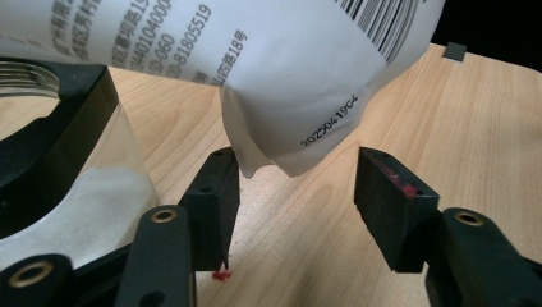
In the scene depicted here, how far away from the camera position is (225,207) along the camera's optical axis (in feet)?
0.257

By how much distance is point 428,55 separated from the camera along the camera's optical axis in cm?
31.2

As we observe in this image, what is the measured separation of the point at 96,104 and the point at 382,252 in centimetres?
10.2

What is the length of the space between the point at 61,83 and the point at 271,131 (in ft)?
0.233

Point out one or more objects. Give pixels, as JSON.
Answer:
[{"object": "clear jar", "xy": [77, 211]}]

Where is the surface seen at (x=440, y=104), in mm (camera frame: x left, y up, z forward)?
(-150, 43, 242)

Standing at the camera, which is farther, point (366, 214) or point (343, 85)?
point (366, 214)

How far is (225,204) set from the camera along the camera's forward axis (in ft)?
0.257

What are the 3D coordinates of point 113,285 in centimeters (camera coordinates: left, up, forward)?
(3.5, -3.0, 6.1)

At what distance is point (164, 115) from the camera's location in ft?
0.685

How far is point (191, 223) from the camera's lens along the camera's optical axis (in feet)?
0.236

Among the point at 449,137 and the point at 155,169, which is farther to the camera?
the point at 449,137

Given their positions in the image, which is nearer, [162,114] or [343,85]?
[343,85]

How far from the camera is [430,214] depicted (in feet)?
0.225

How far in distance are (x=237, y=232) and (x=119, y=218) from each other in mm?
56

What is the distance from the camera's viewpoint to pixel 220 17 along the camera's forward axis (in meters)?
0.054

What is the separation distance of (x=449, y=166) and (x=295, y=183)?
0.108 meters

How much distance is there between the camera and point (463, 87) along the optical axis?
26.4 cm
